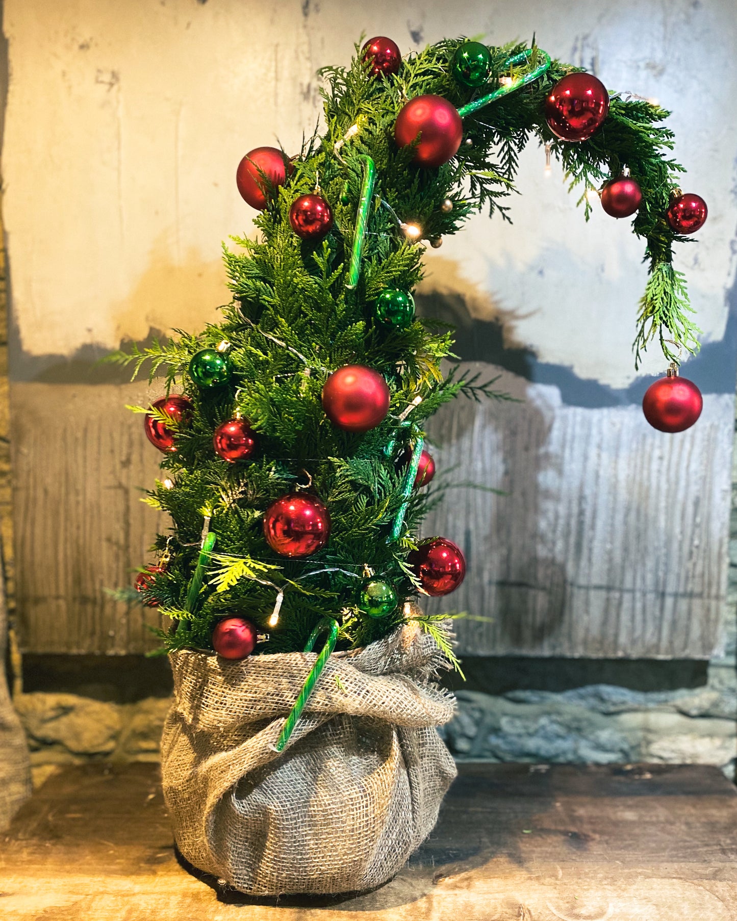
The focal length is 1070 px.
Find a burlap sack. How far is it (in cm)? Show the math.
Location: (322, 770)
Opposite edges: (167, 803), (451, 715)
Span in the image = sqrt((451 - 167)**2 + (803 - 715)**2) = 297 px
Actual span ~ 27.1 cm
Distance = focal length * actual span / span in the image = 1070 * 27.1 / 297 = 97.6 cm
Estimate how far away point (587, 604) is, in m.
1.29
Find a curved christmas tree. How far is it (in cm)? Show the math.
Location: (358, 347)
Opposite edges: (187, 645), (535, 49)
Span in the image = sqrt((535 - 187)**2 + (645 - 49)**2) = 690 px
Actual span ~ 63.3 cm
Distance = focal length * actual span / span in the image = 1070 * 63.3 / 690 = 98.2 cm
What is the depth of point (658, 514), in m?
1.28
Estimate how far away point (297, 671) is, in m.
0.95
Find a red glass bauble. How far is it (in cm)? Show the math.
Location: (430, 129)
Opposite edges: (412, 99), (448, 160)
Span in the image = sqrt((448 - 412)**2 + (160 - 99)**2) = 71 px
Actual span ~ 6.1 cm
Distance = focal length * actual span / span in the image = 1070 * 6.1 / 71 = 91.9 cm
